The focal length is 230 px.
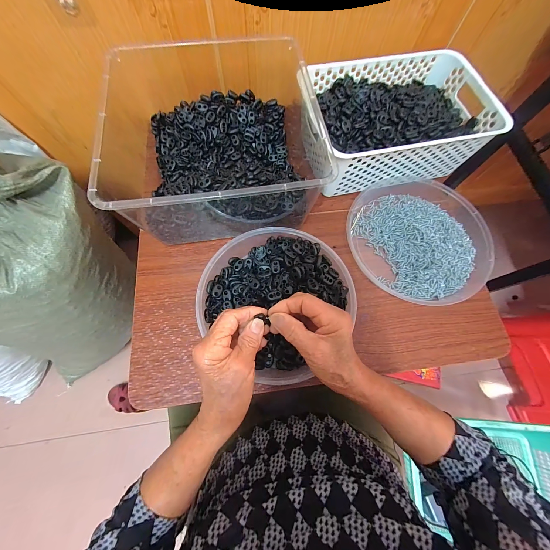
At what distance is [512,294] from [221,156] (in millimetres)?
1298

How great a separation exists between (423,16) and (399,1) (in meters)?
0.06

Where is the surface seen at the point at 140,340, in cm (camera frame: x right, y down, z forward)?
(-20.4, 10.0, 35.3)

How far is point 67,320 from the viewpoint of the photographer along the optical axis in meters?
0.52

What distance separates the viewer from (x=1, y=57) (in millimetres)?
400

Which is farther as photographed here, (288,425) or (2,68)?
(2,68)

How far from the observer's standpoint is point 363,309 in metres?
0.38

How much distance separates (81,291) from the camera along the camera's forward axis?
1.655 ft

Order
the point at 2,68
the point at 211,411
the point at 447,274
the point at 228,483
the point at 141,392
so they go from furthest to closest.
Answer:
the point at 2,68, the point at 447,274, the point at 141,392, the point at 228,483, the point at 211,411

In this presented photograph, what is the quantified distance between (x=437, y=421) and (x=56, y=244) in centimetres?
65.7

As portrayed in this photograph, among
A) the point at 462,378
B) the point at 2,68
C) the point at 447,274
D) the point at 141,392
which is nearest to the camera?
the point at 141,392

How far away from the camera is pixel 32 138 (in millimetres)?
525

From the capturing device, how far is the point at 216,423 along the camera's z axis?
8.24 inches

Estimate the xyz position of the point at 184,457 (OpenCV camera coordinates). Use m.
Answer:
(-0.086, 0.173, 0.220)

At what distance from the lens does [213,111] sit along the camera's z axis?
42.5 cm

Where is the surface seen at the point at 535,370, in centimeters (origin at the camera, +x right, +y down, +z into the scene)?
(84.4, 30.9, 75.2)

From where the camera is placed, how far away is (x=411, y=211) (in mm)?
419

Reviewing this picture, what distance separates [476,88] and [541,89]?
261mm

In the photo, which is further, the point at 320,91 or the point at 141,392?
the point at 320,91

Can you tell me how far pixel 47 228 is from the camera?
1.428 ft

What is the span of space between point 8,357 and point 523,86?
146.4cm

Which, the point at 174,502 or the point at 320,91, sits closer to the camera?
the point at 174,502

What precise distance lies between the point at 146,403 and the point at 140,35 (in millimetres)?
581
